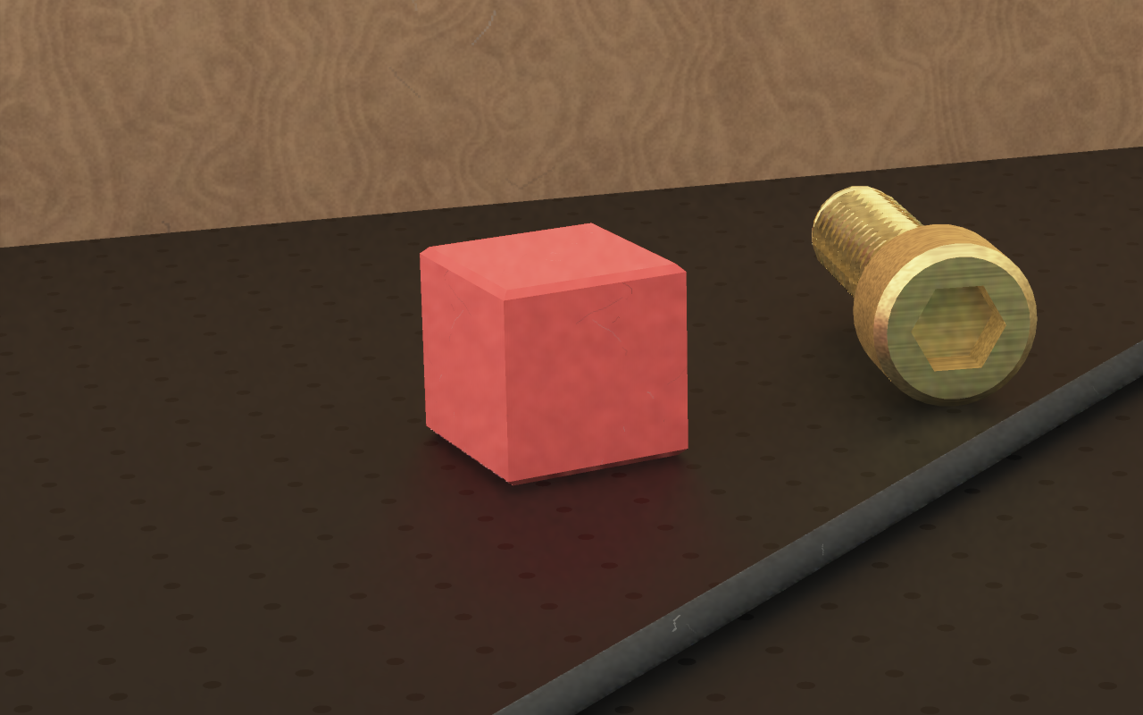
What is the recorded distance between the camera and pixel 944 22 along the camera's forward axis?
0.714m

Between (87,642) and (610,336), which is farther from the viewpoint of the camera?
(610,336)

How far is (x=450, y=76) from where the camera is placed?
26.97 inches

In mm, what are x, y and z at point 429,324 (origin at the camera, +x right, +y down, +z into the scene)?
(-25, -6, 528)

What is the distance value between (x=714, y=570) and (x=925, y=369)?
8.8 centimetres

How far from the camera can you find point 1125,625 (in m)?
0.444

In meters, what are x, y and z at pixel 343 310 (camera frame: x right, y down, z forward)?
(-0.047, -0.010, 0.614)

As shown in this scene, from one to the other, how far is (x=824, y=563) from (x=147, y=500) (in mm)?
119

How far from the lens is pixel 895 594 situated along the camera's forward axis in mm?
458

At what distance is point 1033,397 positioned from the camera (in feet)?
1.802

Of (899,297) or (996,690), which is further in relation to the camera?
(899,297)

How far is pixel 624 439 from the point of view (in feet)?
1.690

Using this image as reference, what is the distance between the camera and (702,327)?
597 millimetres

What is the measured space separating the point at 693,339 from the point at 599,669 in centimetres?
17.8

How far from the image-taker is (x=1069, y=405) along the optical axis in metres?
0.532

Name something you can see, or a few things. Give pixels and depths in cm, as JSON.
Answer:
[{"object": "bolt", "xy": [927, 298], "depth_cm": 53.6}]

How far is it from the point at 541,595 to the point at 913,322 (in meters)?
0.110
